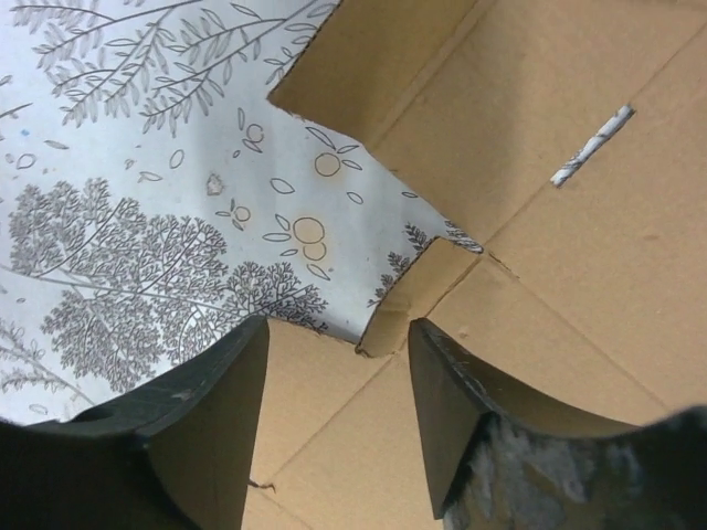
The left/right displacement of the paper box at 586,243 relative to the tool tip is eight centimetres right.
The distance from the camera to the paper box at 586,243 comes out to sixteen centimetres.
